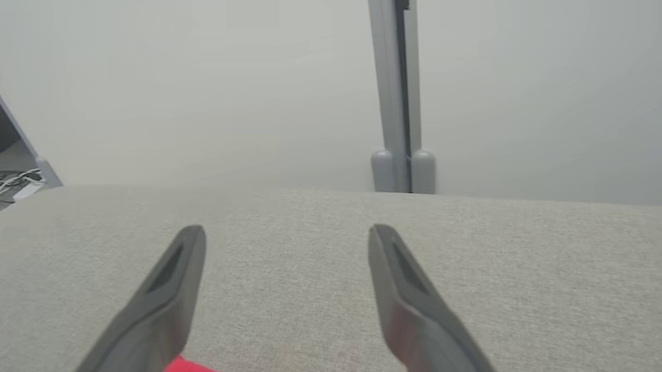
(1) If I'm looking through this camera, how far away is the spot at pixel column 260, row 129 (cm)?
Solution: Around 78.4 centimetres
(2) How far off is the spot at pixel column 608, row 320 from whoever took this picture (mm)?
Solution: Around 258 millimetres
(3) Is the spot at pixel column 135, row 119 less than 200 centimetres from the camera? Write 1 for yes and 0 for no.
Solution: 1
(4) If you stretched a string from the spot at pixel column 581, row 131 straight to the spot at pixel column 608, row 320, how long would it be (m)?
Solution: Around 0.441 metres
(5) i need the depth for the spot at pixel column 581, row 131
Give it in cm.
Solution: Around 62.4 centimetres
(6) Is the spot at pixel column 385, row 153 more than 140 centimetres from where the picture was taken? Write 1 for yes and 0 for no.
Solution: 0
